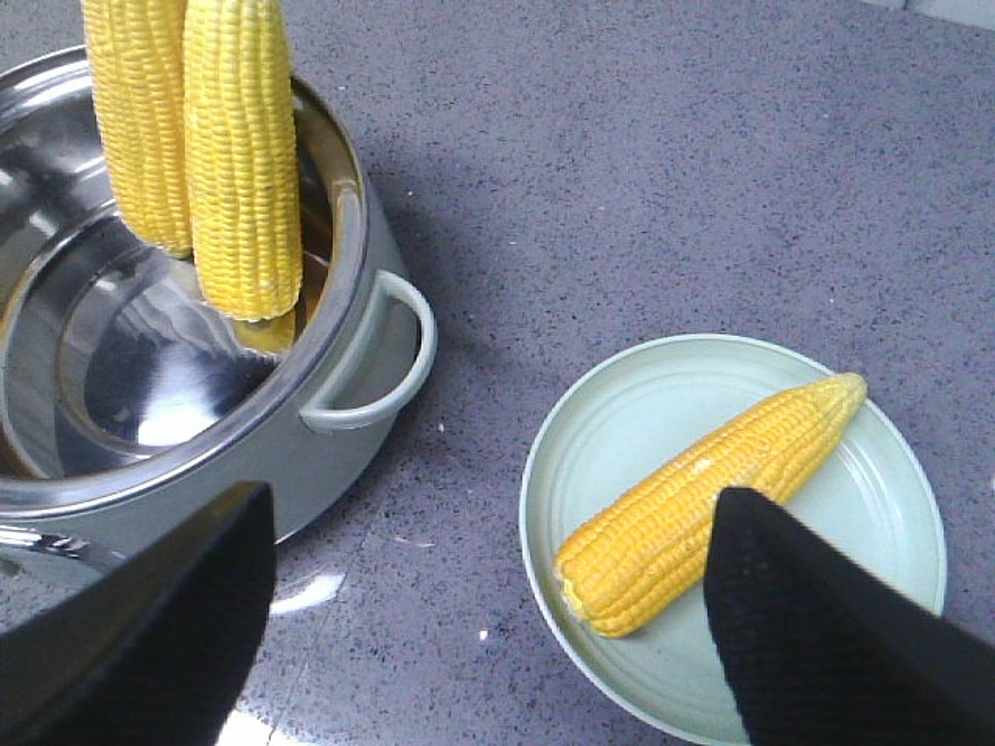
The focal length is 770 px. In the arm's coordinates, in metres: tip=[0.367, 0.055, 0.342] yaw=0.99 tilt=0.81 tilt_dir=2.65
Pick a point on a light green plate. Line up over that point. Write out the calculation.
Light green plate: at (650, 400)
Spot straight below the gripper: (536, 657)
Gap right in the picture: about 0.062 m
Gap up in the picture: about 0.127 m
Picture right, in the arm's axes = (cos(yaw), sin(yaw)) = (cos(0.99), sin(0.99)) = (0.549, 0.836)
Picture up, in the arm's axes = (-sin(yaw), cos(yaw)) = (-0.836, 0.549)
Move = gap right * picture right + gap up * picture up = 0.062 * (0.549, 0.836) + 0.127 * (-0.836, 0.549) = (-0.072, 0.122) m
Target = tip + move = (0.367, 0.055) + (-0.072, 0.122) = (0.295, 0.177) m
Length of the move = sqrt((-0.072)^2 + 0.122^2) = 0.142 m
Lined up before the move (within 0.02 m)? 0.142 >= 0.02, so no
